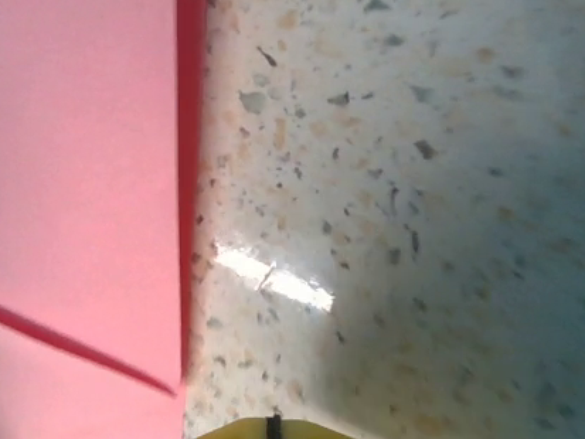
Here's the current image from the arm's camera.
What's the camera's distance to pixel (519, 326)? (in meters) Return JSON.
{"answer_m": 0.078}
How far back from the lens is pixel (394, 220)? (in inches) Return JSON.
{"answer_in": 3.2}
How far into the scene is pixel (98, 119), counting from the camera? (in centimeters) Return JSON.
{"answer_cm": 10.3}
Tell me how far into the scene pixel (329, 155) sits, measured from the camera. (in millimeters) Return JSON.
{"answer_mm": 83}
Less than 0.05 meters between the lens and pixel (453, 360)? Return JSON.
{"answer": false}
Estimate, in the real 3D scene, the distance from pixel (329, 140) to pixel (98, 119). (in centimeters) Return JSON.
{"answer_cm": 4.7}
